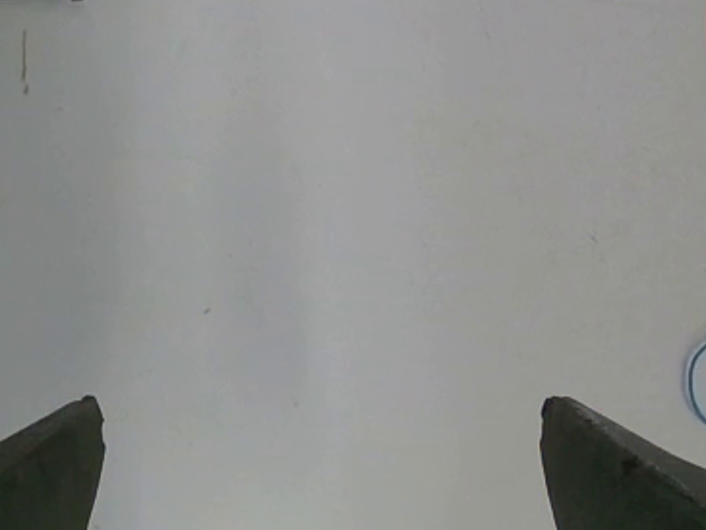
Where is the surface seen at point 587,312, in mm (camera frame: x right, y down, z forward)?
(114, 24, 372)

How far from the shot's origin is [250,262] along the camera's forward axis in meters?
0.327

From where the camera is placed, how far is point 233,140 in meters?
0.329

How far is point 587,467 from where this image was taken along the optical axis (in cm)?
12.3

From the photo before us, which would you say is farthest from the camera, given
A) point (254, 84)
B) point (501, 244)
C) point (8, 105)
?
point (501, 244)

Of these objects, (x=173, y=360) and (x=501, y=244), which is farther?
(x=501, y=244)

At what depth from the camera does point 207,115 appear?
327 mm

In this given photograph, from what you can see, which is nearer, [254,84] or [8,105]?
[8,105]

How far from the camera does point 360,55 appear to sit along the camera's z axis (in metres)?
0.348

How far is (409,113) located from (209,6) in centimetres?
9.9

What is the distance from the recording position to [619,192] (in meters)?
0.382

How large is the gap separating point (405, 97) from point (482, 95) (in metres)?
0.039

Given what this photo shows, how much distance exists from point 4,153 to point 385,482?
0.214 meters

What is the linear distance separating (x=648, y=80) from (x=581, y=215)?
8.0 cm

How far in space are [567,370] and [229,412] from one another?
165 mm

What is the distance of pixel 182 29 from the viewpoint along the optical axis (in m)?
0.327

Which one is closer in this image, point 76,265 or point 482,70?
point 76,265

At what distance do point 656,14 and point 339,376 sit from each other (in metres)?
0.244

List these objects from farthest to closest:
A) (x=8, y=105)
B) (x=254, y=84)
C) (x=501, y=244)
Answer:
(x=501, y=244)
(x=254, y=84)
(x=8, y=105)

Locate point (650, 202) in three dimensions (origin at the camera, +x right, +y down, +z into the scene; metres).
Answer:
(0.149, -0.031, 0.386)

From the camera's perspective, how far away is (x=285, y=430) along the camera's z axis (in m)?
0.326

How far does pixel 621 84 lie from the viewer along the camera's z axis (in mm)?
386

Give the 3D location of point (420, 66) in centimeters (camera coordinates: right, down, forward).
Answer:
(3.1, -9.1, 35.6)
